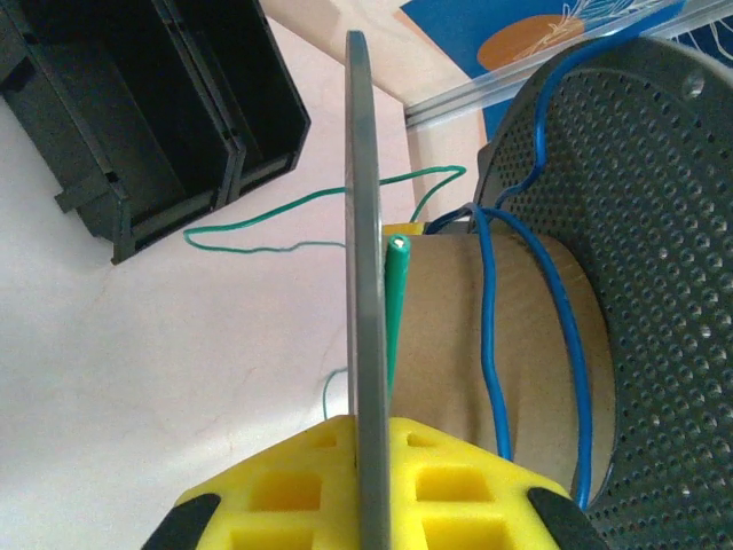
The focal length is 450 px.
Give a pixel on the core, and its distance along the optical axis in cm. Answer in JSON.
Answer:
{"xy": [441, 343], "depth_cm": 11.9}

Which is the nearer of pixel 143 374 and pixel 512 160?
pixel 512 160

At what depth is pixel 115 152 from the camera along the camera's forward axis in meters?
0.379

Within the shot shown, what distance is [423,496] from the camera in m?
0.072

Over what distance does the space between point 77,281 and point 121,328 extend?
1.97 inches

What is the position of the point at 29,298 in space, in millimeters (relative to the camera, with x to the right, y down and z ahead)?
(-239, 17, 315)

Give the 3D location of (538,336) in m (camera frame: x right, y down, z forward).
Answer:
(0.048, 0.017, 0.125)

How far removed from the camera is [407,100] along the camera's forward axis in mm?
853

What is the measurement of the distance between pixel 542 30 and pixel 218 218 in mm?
570

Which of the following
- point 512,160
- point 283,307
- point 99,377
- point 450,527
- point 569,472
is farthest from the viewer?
point 283,307

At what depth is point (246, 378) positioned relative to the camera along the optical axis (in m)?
0.458

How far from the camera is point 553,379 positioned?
0.396 ft

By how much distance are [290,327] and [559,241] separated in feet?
1.340

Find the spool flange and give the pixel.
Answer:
[653, 229]

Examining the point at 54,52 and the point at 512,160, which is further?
the point at 54,52

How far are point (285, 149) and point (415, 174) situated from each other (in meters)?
0.390

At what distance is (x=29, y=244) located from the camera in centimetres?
32.0

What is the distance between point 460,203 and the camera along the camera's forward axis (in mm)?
850

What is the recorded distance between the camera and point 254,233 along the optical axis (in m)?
0.497
